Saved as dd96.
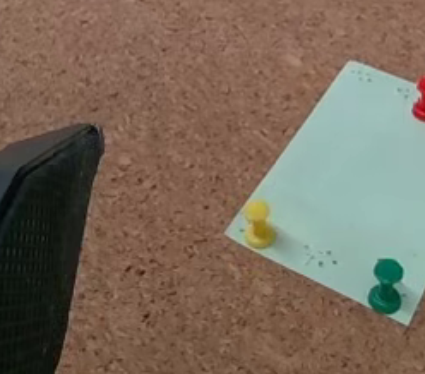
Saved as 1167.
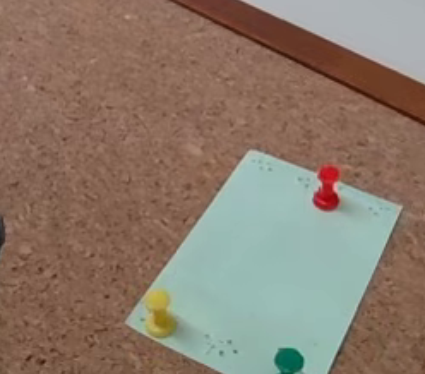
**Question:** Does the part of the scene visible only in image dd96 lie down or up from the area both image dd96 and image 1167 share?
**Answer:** down

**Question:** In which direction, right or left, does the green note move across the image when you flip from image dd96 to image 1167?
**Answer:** left

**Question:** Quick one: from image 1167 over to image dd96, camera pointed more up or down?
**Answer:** down

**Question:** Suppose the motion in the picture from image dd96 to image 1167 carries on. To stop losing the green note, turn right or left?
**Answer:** left

